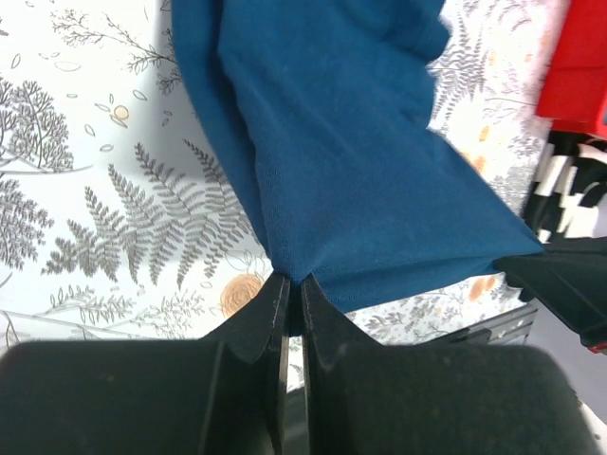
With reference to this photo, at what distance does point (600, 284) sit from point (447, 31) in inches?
8.94

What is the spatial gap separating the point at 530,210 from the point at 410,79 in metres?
0.368

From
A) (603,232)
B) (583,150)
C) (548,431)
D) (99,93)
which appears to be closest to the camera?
(548,431)

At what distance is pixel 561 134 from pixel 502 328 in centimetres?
34.7

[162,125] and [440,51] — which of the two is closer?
[162,125]

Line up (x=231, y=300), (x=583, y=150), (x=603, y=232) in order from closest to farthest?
(x=231, y=300) < (x=583, y=150) < (x=603, y=232)

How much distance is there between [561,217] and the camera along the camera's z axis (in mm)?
544

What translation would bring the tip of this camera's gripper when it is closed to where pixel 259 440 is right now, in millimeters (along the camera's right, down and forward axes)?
(-5, 17, -88)

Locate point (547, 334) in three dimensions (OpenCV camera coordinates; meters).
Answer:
(0.502, 0.206, 0.732)

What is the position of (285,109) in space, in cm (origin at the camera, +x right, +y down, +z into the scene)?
(-0.6, -7.5, 22.8)

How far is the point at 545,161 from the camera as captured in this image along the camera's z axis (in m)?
0.540

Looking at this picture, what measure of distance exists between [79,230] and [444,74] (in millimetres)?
341

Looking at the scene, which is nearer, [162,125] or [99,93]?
[99,93]

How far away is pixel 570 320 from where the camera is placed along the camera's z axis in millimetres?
266

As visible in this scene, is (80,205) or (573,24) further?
(573,24)

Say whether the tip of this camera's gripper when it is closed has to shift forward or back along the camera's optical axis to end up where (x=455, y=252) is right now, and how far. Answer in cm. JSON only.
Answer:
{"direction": "forward", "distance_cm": 6.6}

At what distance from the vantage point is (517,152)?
497 millimetres

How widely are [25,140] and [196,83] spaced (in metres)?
0.093

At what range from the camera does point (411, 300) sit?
45.0 centimetres

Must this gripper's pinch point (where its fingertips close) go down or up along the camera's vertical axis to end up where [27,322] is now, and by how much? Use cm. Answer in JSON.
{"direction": "down", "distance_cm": 3.5}

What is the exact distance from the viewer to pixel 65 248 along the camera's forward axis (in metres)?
0.210

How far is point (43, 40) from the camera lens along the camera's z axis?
176 mm

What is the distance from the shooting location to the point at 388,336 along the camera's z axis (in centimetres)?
44.5

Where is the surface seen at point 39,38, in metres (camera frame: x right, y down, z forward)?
(-0.122, -0.092, 0.175)

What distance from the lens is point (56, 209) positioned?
0.661ft

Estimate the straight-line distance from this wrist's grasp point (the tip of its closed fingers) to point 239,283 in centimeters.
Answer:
14.9

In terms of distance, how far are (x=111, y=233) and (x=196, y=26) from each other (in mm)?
130
